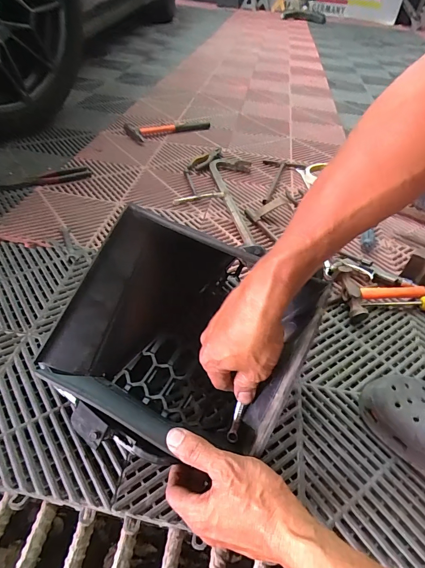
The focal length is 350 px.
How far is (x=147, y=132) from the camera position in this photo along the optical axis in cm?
120.2

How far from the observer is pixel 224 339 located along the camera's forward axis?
33.2 cm

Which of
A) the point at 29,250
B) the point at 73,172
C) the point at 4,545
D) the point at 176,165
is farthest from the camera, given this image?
the point at 176,165

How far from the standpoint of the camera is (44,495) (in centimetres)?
36.6

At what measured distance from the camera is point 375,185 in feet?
0.867

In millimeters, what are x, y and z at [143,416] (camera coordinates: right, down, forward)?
(-71, 136, 356)

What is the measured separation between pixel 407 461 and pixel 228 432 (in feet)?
0.726

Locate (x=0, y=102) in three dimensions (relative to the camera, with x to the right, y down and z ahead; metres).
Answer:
(-0.646, -0.551, 1.090)

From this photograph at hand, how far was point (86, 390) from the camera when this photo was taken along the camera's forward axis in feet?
1.172

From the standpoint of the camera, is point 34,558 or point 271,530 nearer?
point 271,530

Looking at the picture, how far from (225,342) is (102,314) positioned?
0.154 meters

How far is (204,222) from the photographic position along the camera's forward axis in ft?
2.628

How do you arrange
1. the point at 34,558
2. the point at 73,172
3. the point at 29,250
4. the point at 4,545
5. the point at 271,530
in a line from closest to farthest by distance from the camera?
the point at 271,530 < the point at 34,558 < the point at 4,545 < the point at 29,250 < the point at 73,172

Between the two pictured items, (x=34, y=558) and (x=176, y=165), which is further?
(x=176, y=165)

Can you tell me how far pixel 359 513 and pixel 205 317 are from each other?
0.343 m

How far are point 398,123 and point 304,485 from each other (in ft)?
1.204

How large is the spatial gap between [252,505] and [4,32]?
4.470 ft

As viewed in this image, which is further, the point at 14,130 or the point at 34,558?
the point at 14,130

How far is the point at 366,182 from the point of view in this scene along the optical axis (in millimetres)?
265

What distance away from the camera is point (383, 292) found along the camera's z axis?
0.620m

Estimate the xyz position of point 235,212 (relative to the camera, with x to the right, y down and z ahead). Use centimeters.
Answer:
(5.1, -16.0, 80.5)

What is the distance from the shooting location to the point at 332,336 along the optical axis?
0.568m

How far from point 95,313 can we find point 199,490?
213mm
